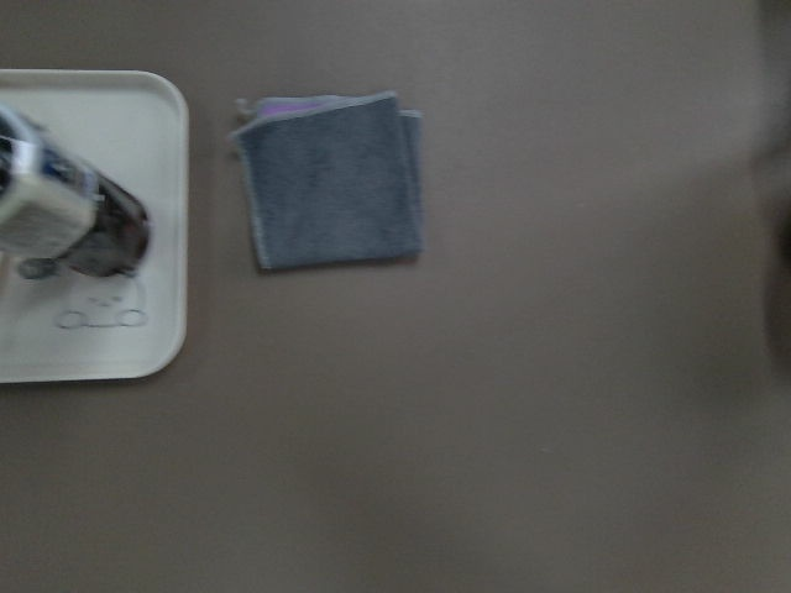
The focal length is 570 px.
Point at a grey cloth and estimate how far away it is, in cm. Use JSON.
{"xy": [330, 161], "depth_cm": 43.2}
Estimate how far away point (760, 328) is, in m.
0.46
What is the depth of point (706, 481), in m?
0.45
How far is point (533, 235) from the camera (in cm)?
45.1
